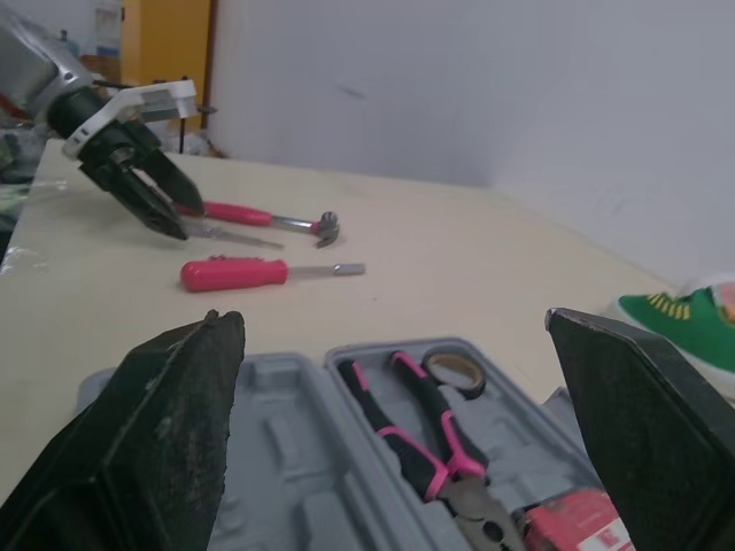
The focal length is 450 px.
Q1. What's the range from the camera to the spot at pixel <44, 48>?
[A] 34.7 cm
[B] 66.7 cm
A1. A

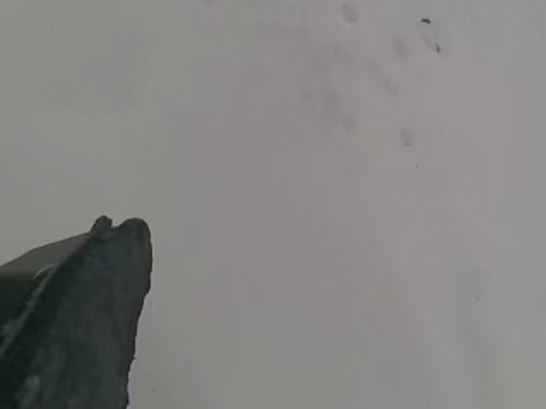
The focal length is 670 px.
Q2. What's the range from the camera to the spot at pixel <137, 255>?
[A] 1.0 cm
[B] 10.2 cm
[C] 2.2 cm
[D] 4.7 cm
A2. B

